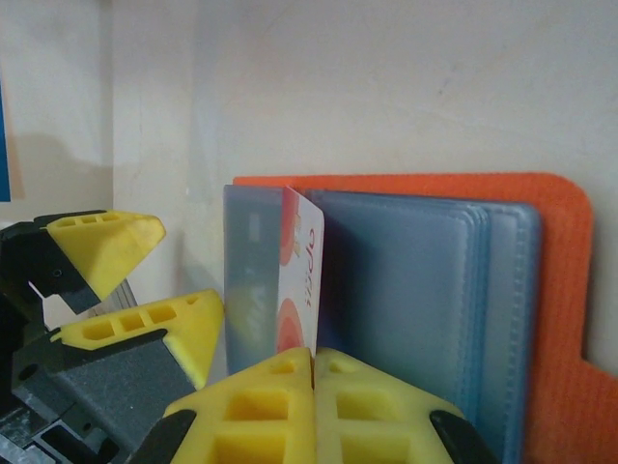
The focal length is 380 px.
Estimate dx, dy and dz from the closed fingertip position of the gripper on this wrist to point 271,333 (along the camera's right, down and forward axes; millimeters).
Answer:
(-14, 3, 44)

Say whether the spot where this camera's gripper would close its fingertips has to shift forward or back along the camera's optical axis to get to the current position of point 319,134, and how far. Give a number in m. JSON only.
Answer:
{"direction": "forward", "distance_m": 0.029}

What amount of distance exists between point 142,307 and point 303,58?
11.6 cm

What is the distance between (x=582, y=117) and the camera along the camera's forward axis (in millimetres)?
62

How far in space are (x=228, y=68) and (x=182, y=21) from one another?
0.090m

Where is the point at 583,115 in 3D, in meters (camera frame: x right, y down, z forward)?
(0.045, -0.019, 0.062)

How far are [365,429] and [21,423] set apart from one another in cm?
14.6

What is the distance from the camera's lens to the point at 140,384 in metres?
0.139

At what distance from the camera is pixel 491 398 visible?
7.1 cm

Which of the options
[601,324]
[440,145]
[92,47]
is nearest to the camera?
[601,324]

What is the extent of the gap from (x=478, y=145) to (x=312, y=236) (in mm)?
42

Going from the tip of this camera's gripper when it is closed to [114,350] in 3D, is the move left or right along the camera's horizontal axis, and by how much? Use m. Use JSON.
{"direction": "left", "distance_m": 0.068}

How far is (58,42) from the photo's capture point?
513 millimetres

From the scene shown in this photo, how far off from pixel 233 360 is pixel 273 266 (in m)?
0.070

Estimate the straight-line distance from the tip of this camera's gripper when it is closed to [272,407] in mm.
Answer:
22

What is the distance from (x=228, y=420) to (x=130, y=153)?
1.377 ft

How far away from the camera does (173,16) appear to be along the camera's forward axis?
0.260m

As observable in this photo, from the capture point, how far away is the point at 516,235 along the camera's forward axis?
66 mm

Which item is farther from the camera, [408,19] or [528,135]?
[408,19]

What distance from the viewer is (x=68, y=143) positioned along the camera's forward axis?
0.551 m

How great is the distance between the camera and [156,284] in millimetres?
338

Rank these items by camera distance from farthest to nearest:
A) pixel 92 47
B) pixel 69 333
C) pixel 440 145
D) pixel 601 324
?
pixel 92 47, pixel 69 333, pixel 440 145, pixel 601 324

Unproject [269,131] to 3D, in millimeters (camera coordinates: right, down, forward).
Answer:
(-15, -40, 151)

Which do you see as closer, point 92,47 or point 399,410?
point 399,410

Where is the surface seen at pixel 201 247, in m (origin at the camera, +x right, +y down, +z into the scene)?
(-0.064, 0.010, 0.228)

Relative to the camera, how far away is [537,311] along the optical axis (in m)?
0.066

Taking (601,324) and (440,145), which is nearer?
(601,324)
